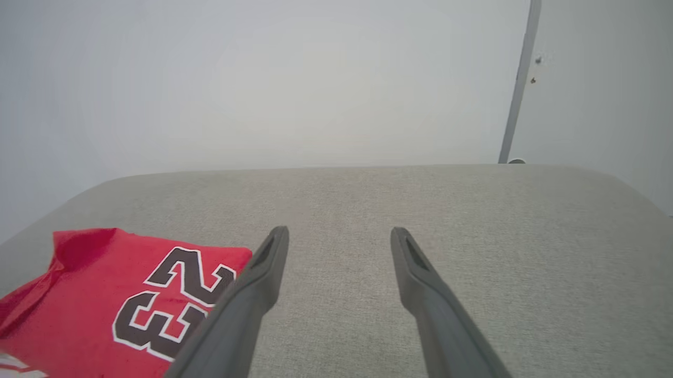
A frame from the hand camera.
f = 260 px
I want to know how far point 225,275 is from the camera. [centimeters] around 24.5 centimeters
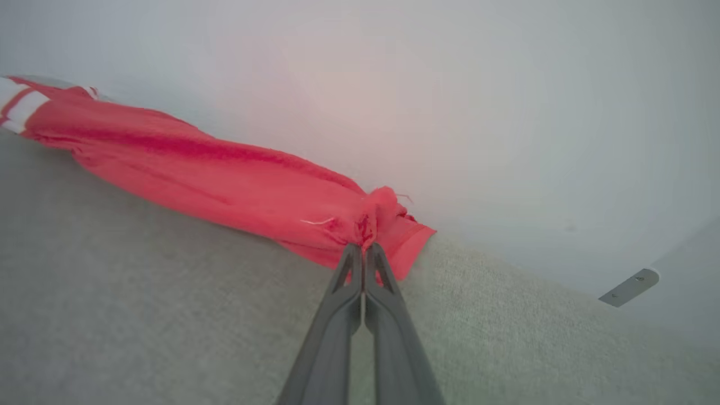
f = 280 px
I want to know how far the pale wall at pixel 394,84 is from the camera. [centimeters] around 32.9 centimeters
